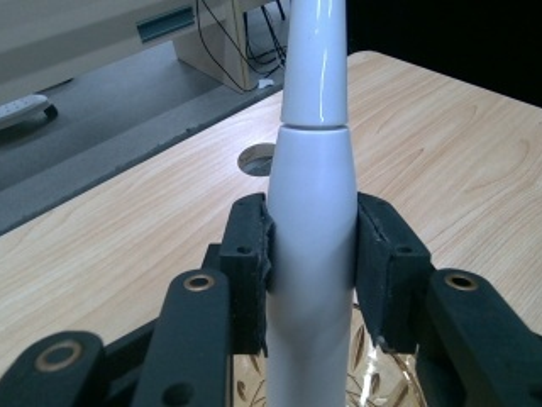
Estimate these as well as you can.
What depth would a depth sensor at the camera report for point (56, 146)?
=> ~1432 millimeters
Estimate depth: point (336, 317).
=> ~96 millimeters
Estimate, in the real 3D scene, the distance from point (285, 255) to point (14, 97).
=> ~1272 millimeters
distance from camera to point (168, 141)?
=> ~1389 millimeters
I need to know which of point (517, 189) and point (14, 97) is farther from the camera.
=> Point (14, 97)
